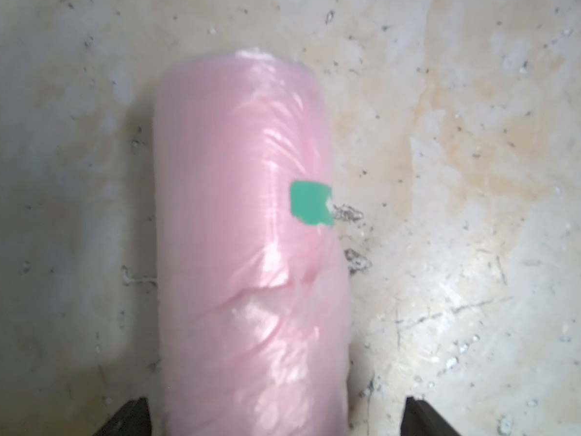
Report the depth value at pixel (224, 116). In m, please. Return JSON.
Answer:
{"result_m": 0.083}
Pixel (517, 248) or pixel (289, 167), farther from camera? Return JSON.
Answer:
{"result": "pixel (517, 248)"}
Can you estimate how far pixel (321, 230) is from pixel (517, 248) (m)? Return JSON.
Answer:
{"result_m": 0.083}
Is it more than 0.065 m from the camera to pixel (364, 323)? Return JSON.
Answer:
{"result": true}
